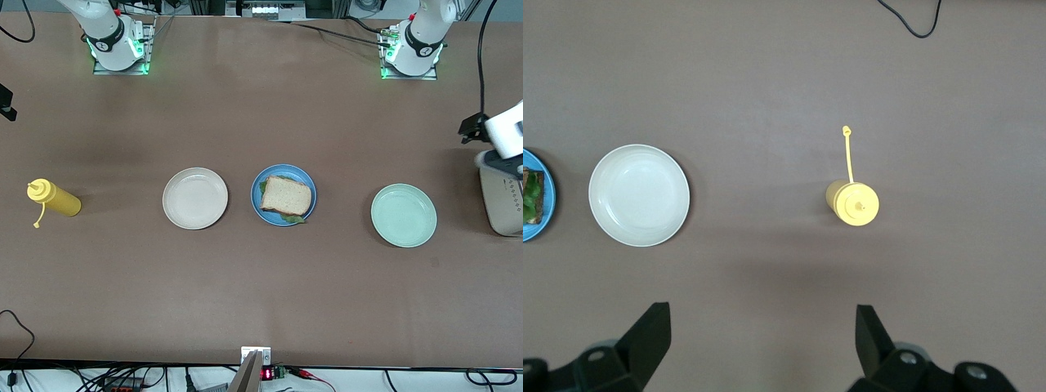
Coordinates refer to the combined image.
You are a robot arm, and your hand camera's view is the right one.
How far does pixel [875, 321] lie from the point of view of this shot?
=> About 13.0 cm.
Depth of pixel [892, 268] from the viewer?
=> About 62.8 cm.
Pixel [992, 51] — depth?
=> About 58.5 cm.
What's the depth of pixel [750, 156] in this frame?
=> About 61.6 cm.
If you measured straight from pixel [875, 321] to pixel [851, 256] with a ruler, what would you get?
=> About 51.1 cm.
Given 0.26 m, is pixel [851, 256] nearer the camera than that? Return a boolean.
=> False
